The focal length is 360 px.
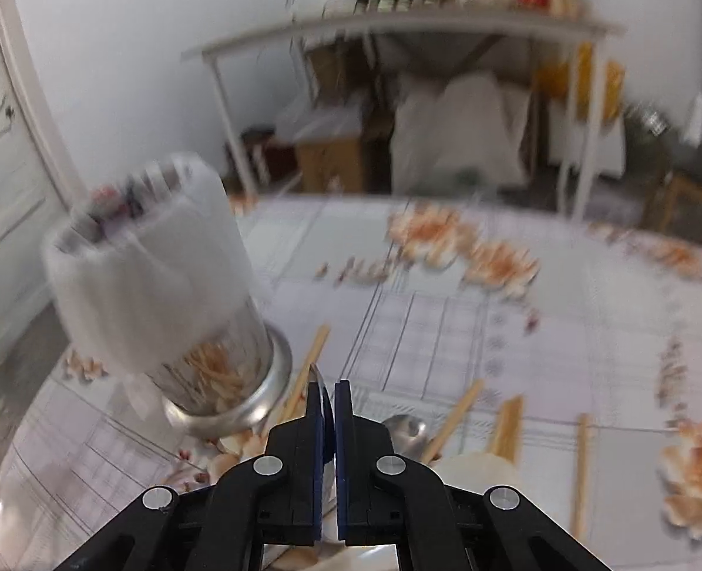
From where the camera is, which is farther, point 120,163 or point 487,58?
point 487,58

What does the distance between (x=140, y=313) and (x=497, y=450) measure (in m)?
0.22

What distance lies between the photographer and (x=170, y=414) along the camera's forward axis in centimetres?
25.6

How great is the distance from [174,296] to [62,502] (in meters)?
0.24

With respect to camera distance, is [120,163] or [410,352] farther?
[120,163]

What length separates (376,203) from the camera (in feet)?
1.41

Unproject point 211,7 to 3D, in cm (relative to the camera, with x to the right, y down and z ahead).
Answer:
(-70.2, -147.1, 137.1)

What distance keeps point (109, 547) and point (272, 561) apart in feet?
0.57

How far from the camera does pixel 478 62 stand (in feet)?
4.62

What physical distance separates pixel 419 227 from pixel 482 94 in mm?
1091

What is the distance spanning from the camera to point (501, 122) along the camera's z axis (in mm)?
1177

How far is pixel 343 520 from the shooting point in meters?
0.06

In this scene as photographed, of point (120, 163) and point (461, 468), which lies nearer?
point (461, 468)

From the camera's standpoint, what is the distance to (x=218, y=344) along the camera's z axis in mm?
205

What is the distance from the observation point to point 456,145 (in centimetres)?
124.9

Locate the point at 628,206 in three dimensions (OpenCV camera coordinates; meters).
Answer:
(1.122, -0.334, 1.114)

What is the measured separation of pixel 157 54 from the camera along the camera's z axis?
4.017ft
